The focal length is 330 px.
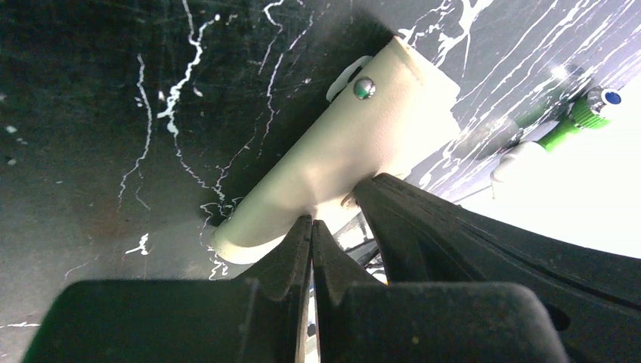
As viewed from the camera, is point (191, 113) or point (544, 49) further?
point (544, 49)

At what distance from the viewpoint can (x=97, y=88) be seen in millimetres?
66

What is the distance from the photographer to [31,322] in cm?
12.5

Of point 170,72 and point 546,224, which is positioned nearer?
point 170,72

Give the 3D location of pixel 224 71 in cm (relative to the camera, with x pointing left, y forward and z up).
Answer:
(2.2, 8.0, 2.8)

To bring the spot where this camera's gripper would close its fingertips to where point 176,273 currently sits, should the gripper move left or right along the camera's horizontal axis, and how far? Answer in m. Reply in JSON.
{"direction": "left", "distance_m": 0.065}

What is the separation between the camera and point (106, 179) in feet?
0.286

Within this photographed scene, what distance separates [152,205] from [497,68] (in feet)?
0.565

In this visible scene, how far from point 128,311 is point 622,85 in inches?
23.34

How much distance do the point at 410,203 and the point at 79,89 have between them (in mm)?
106

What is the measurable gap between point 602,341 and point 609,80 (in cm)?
40.4

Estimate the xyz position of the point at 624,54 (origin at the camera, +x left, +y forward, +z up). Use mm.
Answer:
(-278, 290, 116)

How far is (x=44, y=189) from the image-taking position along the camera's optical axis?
0.079 metres

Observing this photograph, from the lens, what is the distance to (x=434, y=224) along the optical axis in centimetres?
11.3

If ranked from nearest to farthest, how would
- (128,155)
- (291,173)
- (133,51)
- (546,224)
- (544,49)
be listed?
(133,51) < (128,155) < (291,173) < (544,49) < (546,224)

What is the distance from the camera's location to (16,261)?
94mm

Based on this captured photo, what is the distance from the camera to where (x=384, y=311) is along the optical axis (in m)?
0.032

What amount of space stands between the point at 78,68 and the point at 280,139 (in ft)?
0.207

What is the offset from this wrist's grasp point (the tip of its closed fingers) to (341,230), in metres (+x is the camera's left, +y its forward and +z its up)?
(-0.024, 0.110, -0.018)

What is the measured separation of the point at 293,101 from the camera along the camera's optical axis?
4.05 inches

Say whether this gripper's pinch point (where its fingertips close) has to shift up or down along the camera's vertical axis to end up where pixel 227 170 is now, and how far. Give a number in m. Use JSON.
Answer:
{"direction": "up", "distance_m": 0.023}

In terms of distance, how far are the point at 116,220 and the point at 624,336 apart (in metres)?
0.138

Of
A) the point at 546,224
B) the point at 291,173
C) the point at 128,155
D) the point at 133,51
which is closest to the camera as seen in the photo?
the point at 133,51

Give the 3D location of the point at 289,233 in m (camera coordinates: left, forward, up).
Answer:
(0.009, 0.120, -0.018)

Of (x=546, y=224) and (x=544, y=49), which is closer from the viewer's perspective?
(x=544, y=49)

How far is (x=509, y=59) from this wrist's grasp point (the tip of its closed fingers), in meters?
0.132

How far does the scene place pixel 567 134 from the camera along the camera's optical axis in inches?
14.07
